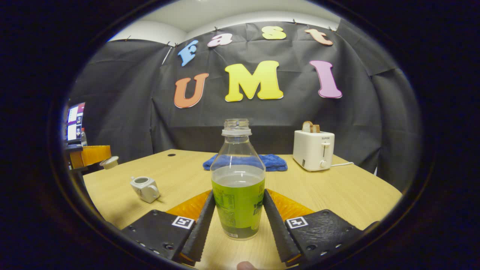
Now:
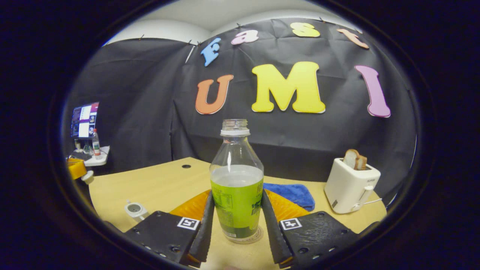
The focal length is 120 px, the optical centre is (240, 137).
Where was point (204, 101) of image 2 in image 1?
[182, 97]
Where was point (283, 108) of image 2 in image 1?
[250, 97]
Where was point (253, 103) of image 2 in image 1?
[226, 95]
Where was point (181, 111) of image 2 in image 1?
[160, 108]
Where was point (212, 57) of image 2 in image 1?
[189, 58]
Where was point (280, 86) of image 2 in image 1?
[248, 80]
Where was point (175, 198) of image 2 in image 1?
[171, 174]
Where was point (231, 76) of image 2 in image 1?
[207, 74]
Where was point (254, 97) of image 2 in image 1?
[226, 90]
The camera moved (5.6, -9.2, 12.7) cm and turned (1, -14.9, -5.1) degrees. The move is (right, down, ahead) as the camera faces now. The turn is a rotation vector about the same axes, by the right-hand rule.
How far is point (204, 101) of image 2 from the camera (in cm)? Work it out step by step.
In image 1: (182, 97)
Lens distortion: too large to triangulate
Depth ≈ 78.1 cm
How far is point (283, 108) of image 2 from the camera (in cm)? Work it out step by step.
In image 1: (250, 97)
Lens distortion: too large to triangulate
Depth ≈ 49.3 cm
